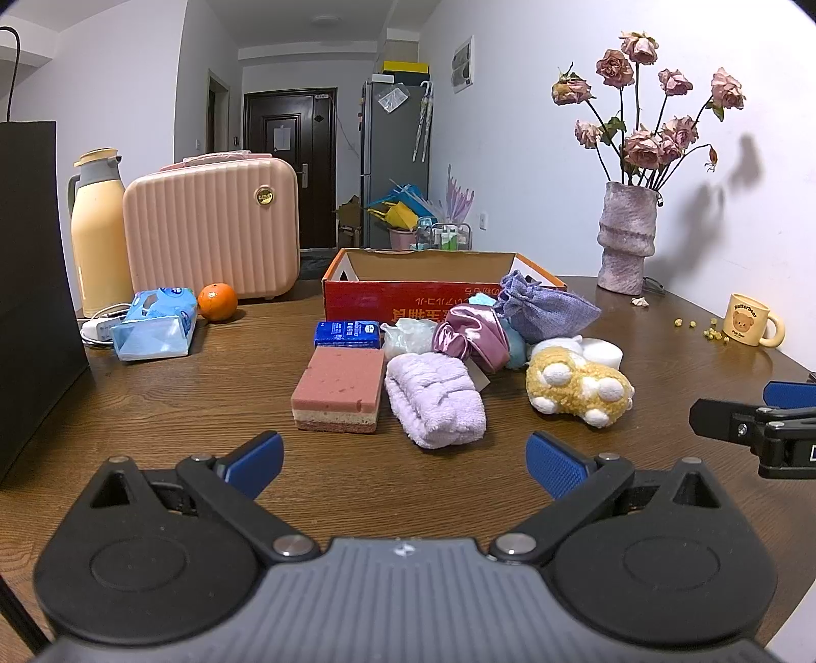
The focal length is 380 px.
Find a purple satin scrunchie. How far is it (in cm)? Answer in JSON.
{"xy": [472, 328], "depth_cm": 33.5}
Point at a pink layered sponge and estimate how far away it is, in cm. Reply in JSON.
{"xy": [335, 397], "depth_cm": 29.7}
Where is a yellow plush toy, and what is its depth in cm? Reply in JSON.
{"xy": [567, 383], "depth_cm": 30.4}
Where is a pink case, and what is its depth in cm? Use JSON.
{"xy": [199, 224], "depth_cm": 51.0}
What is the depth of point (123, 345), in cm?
37.3
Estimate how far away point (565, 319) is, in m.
0.371
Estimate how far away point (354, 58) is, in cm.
367.7
